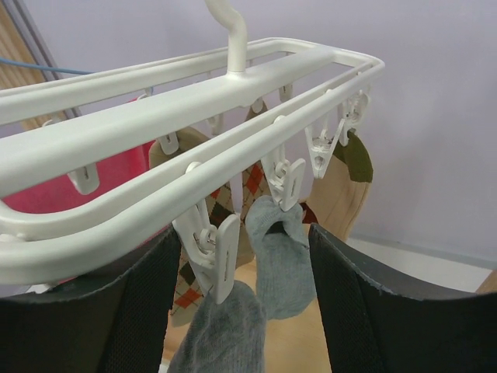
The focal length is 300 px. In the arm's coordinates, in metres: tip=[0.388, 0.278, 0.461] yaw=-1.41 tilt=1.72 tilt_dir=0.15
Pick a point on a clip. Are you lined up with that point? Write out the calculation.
Clip: pixel (220, 252)
Spot straight below the gripper: (243, 229)
Error right in the picture ≈ -0.011 m
Error up in the picture ≈ -0.011 m
Picture right, in the arm's axes = (cos(yaw), sin(yaw)) = (cos(-1.41), sin(-1.41)) = (0.160, -0.987)
Picture up, in the arm's axes = (-sin(yaw), cos(yaw)) = (0.987, 0.160)
Move = error right × picture right + error up × picture up = -0.011 × (0.160, -0.987) + (-0.011) × (0.987, 0.160) = (-0.013, 0.009) m
New position = tip + move = (0.388, 0.278) + (-0.013, 0.009) = (0.375, 0.287) m
Length of the move = √((-0.013)² + 0.009²) = 0.016 m
Lined up (within 0.02 m)? 0.016 < 0.02, so yes
